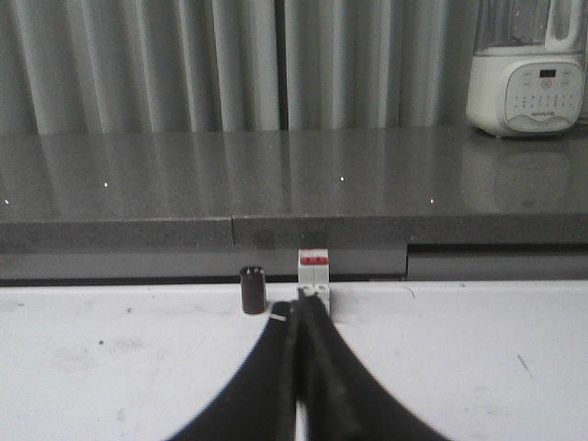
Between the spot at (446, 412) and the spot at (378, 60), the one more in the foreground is the spot at (446, 412).
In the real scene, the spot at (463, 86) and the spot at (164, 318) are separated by 95.4 cm, point to point.
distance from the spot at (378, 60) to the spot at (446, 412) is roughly 92.8 cm
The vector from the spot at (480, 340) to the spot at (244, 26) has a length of 93.3 cm.
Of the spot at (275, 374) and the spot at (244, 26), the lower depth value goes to the spot at (275, 374).
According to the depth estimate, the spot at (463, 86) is 115.4 cm from the camera.
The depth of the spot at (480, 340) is 48.4 cm.
